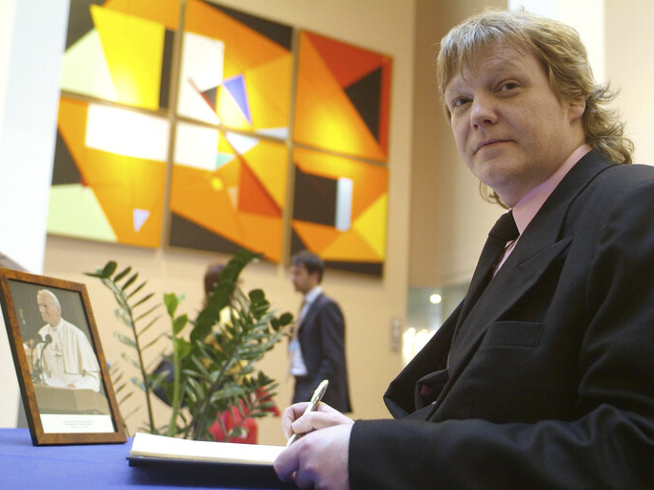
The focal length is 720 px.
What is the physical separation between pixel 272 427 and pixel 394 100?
146 inches

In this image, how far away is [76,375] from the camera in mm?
1650

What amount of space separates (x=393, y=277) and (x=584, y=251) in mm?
6420

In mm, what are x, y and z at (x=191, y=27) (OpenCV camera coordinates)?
(-1237, -1996, 6595)

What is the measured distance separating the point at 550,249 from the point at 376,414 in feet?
20.6

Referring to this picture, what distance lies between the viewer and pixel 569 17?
118 inches

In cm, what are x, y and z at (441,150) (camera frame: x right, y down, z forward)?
(131, -107, 821)

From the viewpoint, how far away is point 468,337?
117cm

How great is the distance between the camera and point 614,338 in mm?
903

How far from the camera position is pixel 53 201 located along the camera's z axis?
18.6ft

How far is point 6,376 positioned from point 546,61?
2349mm

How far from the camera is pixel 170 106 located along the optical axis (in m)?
6.43

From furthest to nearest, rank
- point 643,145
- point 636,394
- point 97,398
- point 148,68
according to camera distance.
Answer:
point 148,68 → point 643,145 → point 97,398 → point 636,394

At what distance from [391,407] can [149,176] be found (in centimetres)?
511

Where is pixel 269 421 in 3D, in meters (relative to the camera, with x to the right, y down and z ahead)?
(-0.52, 1.60, 6.51)

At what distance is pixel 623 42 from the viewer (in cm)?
299

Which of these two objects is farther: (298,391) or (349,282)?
(349,282)

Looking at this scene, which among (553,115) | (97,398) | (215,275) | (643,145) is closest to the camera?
(553,115)

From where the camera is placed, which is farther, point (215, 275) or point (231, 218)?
point (231, 218)

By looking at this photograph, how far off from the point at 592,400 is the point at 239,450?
0.53 metres

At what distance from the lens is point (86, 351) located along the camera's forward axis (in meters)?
1.71

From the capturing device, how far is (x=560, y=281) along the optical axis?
103cm

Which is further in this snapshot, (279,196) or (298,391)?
(279,196)
